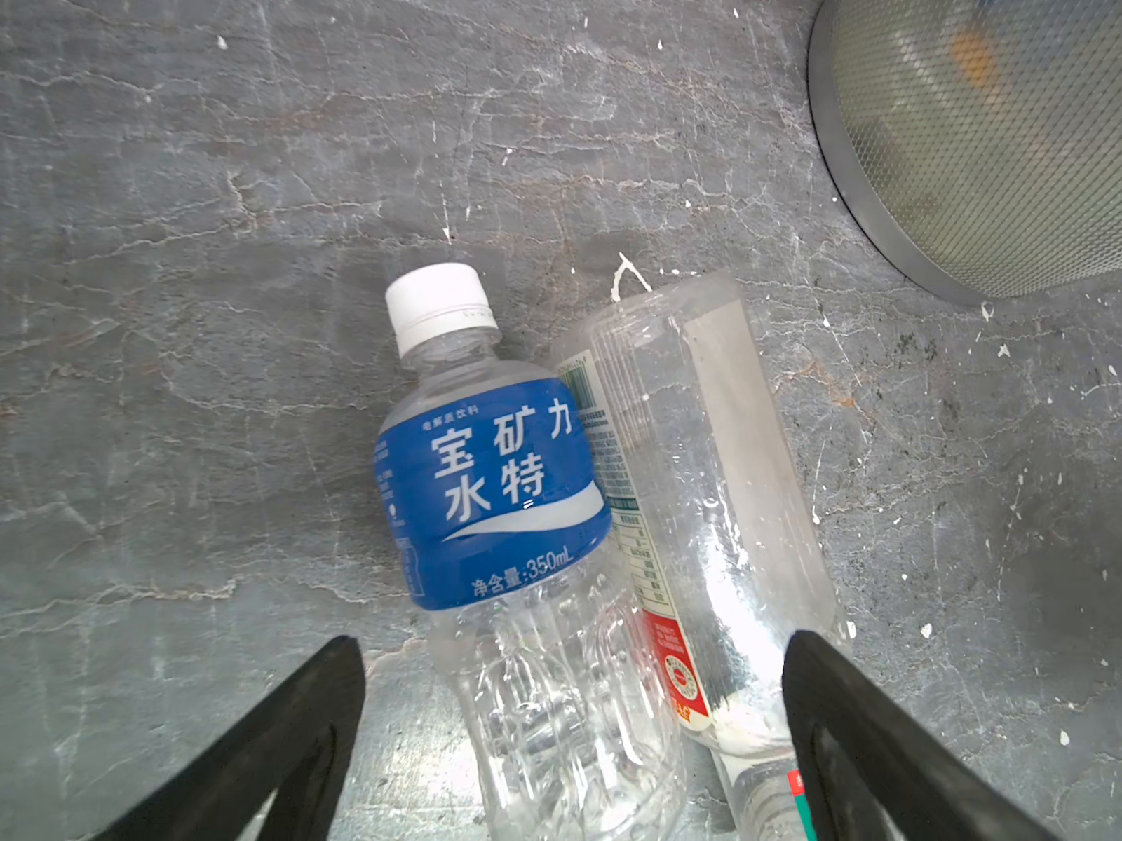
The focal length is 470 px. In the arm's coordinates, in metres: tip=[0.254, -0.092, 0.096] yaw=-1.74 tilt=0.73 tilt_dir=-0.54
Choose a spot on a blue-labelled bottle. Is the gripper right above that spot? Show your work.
Blue-labelled bottle: pixel (489, 488)
Going straight down, the gripper lands at: (539, 634)
Gap right in the picture ≈ -0.014 m
Gap up in the picture ≈ 0.034 m
Picture right, in the arm's axes = (cos(yaw), sin(yaw)) = (cos(-1.74), sin(-1.74)) = (-0.168, -0.986)
Picture up, in the arm's axes = (-sin(yaw), cos(yaw)) = (0.986, -0.168)
Move = gap right × picture right + gap up × picture up = -0.014 × (-0.168, -0.986) + 0.034 × (0.986, -0.168) = (0.036, 0.008) m
Target = tip + move = (0.254, -0.092) + (0.036, 0.008) = (0.290, -0.084) m
Length of the move = √(0.036² + 0.008²) = 0.037 m
Lined up (within 0.02 m)? 0.037 ≥ 0.02, so no
